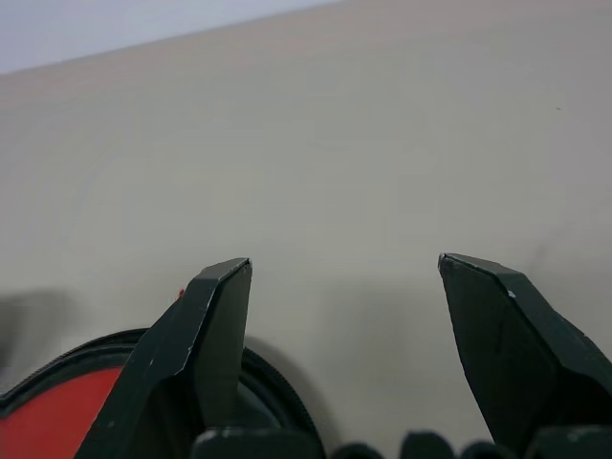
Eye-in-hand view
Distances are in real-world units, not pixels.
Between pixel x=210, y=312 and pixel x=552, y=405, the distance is 5.9cm.
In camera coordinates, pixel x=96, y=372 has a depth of 17.0cm.
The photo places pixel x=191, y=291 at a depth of 7.3cm.
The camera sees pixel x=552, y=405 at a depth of 6.1cm.
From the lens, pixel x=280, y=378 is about 15.0cm away.
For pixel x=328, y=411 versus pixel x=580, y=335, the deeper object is pixel x=328, y=411.
